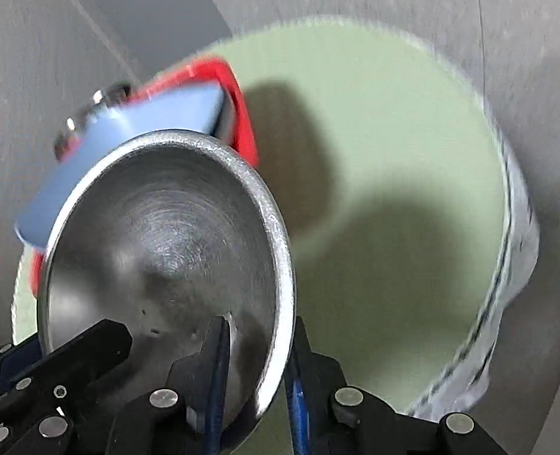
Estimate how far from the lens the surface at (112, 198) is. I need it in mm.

~144mm.

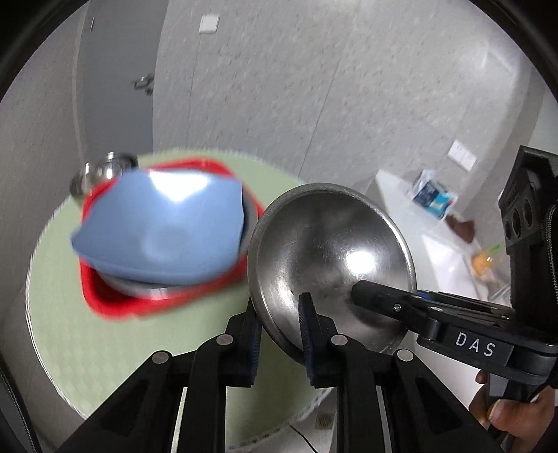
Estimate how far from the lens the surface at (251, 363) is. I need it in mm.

~73mm.

